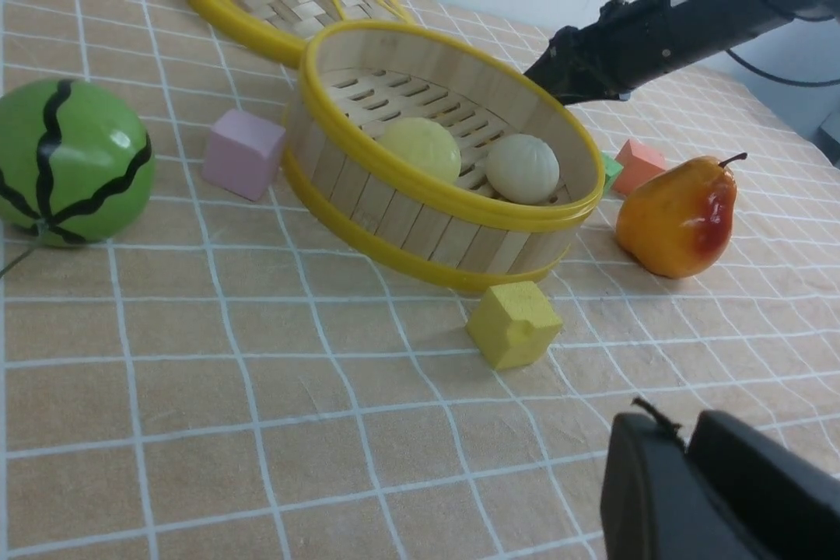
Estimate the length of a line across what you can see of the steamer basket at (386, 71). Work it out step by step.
Real span ≈ 19.3 cm
Edges: (298, 91), (576, 230)
Apparent span = √((576 − 298)² + (230 − 91)²) = 311 px
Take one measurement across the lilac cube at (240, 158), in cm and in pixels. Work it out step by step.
Real span ≈ 4.7 cm
Edges: (228, 190), (257, 116)
Apparent span = √((257 − 228)² + (190 − 116)²) = 79 px
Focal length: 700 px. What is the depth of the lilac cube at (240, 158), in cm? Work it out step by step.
Depth = focal length × real span / apparent span = 700 × 4.7 / 79 = 41.6 cm
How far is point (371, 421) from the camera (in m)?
0.340
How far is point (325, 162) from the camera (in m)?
0.419
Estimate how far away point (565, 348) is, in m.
0.440
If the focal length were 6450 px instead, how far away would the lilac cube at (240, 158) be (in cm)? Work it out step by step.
Depth = focal length × real span / apparent span = 6450 × 4.7 / 79 = 383.7 cm
